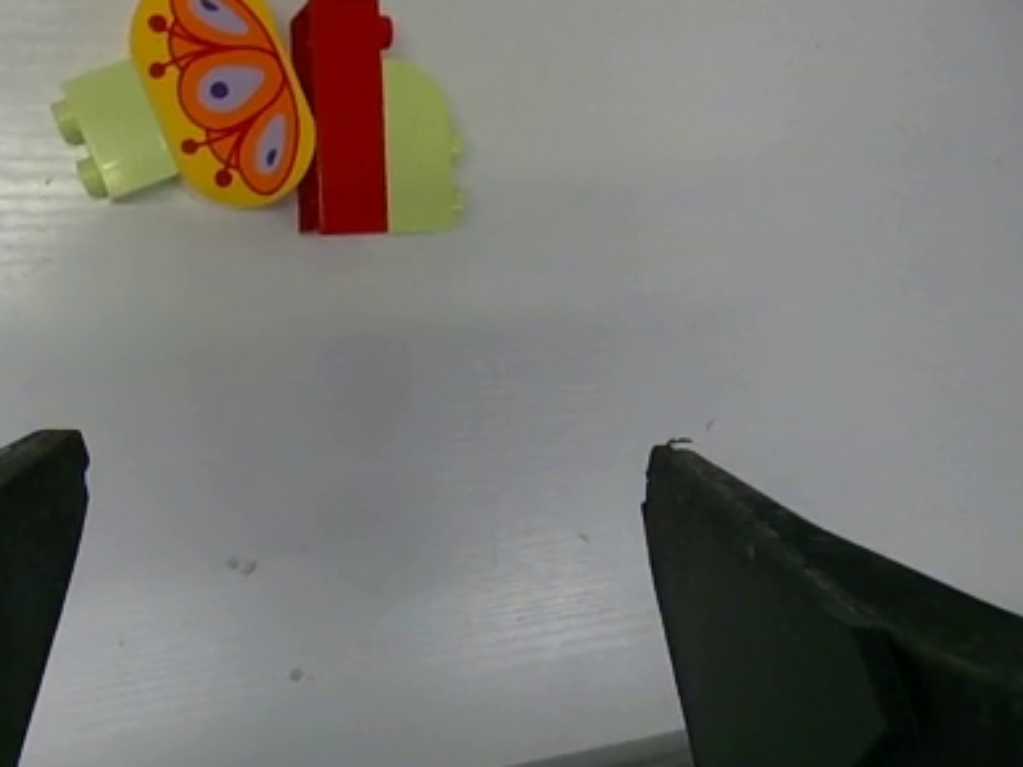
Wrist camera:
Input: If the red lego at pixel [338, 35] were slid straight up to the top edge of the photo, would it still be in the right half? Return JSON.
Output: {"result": "no"}
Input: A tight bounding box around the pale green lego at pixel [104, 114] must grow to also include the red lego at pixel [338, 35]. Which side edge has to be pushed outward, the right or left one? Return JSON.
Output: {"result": "right"}
